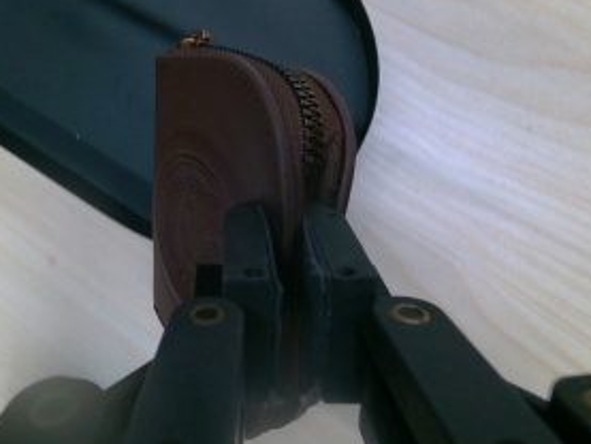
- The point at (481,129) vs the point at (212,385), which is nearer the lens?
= point at (212,385)
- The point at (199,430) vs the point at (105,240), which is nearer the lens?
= point at (199,430)
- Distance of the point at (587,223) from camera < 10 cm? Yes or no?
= no
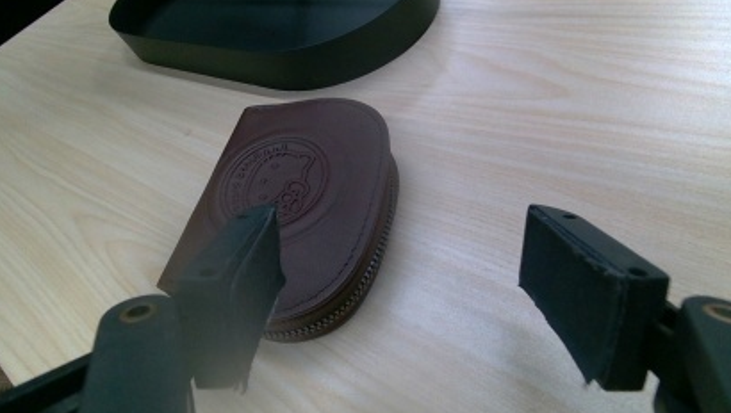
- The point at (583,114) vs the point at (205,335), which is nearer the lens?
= point at (205,335)
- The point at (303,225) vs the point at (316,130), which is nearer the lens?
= point at (303,225)
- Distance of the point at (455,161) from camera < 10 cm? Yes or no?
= no
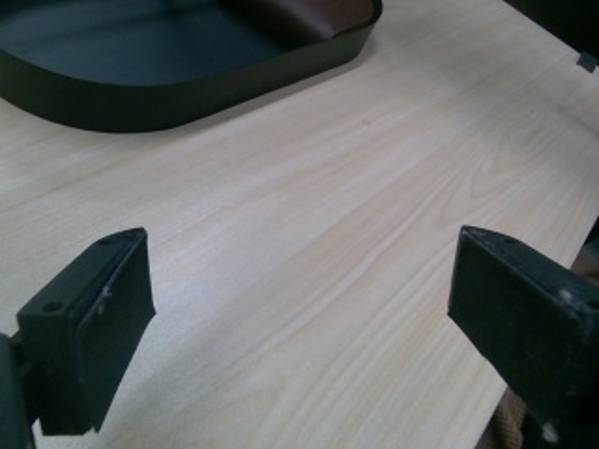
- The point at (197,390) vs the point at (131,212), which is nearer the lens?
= point at (197,390)
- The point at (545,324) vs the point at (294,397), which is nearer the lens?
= point at (545,324)
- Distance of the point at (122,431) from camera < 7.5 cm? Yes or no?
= no
